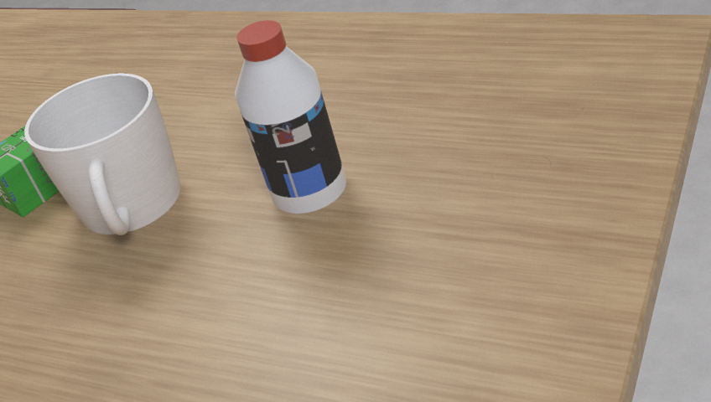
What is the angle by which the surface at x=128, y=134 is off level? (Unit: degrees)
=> 89
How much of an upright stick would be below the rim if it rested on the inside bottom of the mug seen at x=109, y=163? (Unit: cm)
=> 8.2
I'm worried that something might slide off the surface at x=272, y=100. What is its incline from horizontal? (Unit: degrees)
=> 60
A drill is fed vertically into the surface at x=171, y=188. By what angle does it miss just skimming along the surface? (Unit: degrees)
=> 8
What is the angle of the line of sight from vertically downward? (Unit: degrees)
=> 52
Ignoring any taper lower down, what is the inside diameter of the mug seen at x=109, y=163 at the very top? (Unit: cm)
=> 9.0
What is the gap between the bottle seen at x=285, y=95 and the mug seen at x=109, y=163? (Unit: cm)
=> 6.9
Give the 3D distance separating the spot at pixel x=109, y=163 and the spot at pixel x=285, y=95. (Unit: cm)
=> 13.9
